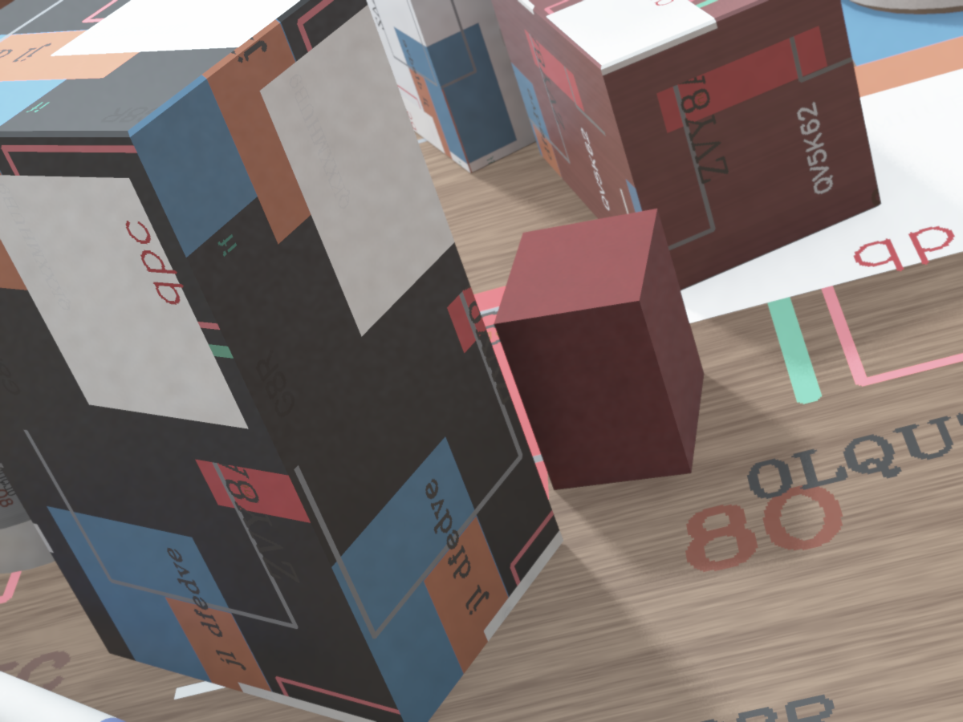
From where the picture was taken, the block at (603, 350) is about 36.9 centimeters away.
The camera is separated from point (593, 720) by 32.8 centimeters.
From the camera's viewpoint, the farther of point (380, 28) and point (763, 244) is point (380, 28).
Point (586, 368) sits 37.3 centimeters from the camera.
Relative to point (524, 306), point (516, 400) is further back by 6.2 centimeters.
